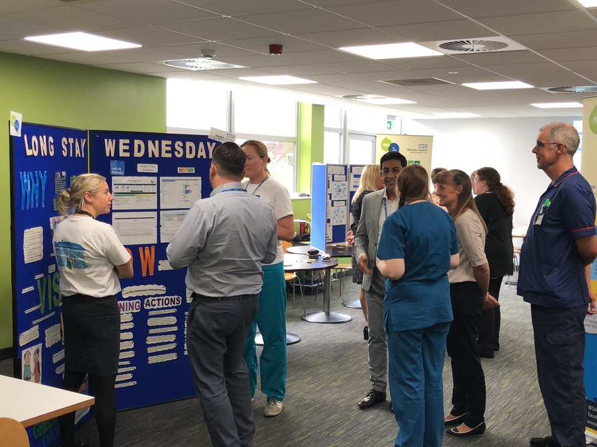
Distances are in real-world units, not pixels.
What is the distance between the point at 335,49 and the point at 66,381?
11.1 ft

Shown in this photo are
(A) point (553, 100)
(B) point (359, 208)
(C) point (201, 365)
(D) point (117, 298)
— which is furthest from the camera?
(A) point (553, 100)

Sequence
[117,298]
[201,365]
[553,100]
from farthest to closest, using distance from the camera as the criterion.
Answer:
[553,100] > [117,298] > [201,365]

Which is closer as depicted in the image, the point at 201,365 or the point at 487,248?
the point at 201,365

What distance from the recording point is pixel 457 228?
3.37 meters

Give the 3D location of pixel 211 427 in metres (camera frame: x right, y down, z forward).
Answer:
(-0.41, 0.97, 2.89)

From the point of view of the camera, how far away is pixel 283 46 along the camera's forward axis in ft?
16.6

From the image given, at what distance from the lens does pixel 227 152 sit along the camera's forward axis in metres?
2.86

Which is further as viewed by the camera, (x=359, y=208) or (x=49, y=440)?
(x=359, y=208)

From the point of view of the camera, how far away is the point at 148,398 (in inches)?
160

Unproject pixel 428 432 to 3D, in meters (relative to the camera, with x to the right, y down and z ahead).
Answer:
(0.65, 1.05, 3.01)

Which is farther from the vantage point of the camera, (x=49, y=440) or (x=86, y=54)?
(x=86, y=54)

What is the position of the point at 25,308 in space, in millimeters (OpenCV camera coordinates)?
(-1385, 434, 3114)

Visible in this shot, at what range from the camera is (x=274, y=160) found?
9905mm

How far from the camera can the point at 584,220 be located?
2.83m

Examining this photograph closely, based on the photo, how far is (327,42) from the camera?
487 centimetres

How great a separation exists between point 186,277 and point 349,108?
26.7 feet

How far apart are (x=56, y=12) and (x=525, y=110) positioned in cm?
861

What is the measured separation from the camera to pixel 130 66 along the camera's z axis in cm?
634

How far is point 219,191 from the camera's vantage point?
9.38 ft

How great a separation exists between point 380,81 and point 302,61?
5.34 feet

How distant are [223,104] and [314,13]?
201 inches

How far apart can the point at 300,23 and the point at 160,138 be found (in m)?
1.26
